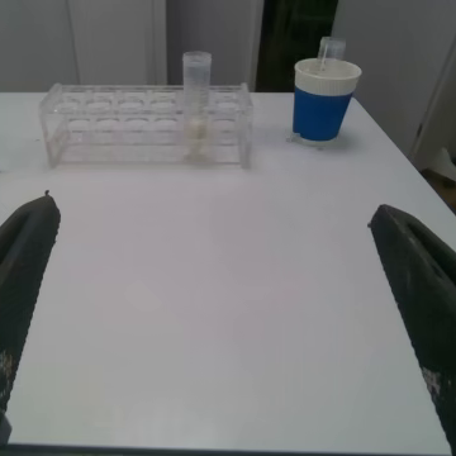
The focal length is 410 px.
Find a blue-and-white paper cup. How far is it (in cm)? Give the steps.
Pixel: (326, 88)
Edge pixels: (324, 141), (328, 59)
Size in pixels = √((328 − 324)² + (141 − 59)²) = 82 px
Physical size ≈ 9.9 cm
Depth = focal length × physical size / size in pixels = 410 × 9.9 / 82 = 49.5 cm
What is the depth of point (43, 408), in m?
0.257
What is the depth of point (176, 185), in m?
0.453
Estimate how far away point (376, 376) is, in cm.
27.3
